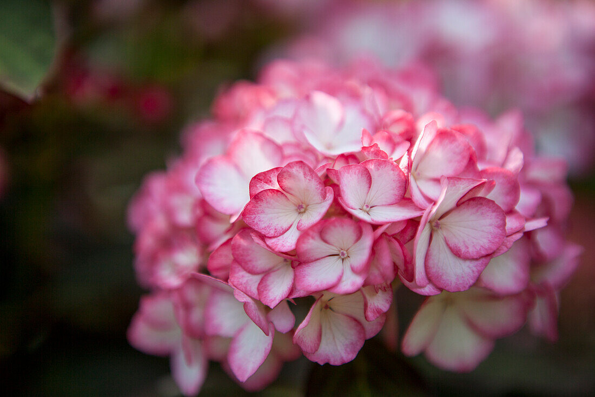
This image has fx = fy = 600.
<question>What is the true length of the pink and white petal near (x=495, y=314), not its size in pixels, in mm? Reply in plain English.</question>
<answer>Probably 24 millimetres.</answer>
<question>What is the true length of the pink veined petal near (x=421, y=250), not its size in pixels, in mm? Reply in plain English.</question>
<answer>Probably 25 millimetres.</answer>
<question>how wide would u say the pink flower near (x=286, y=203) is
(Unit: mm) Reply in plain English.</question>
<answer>Something like 27 millimetres.</answer>
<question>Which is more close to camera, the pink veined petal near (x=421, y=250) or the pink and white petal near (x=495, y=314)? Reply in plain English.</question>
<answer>The pink veined petal is nearer the lens.</answer>
